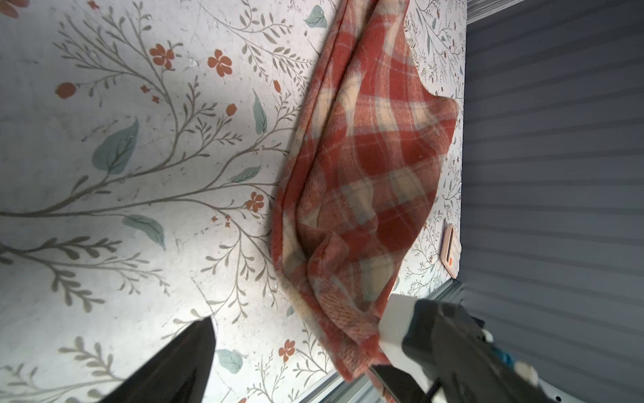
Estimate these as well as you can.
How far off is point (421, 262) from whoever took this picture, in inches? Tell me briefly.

The camera is separated from point (421, 262) by 17.3 in.

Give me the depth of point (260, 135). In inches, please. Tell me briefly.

Point (260, 135) has a depth from the camera of 7.3 in.

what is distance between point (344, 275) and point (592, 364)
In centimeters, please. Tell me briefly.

Measured point to point, point (344, 275) and point (592, 364) are 67.3 cm apart.

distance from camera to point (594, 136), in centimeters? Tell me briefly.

The distance from the camera to point (594, 136) is 50.1 cm.

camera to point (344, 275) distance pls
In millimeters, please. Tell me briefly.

The depth of point (344, 275) is 233 mm.

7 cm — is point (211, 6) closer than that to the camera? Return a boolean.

false

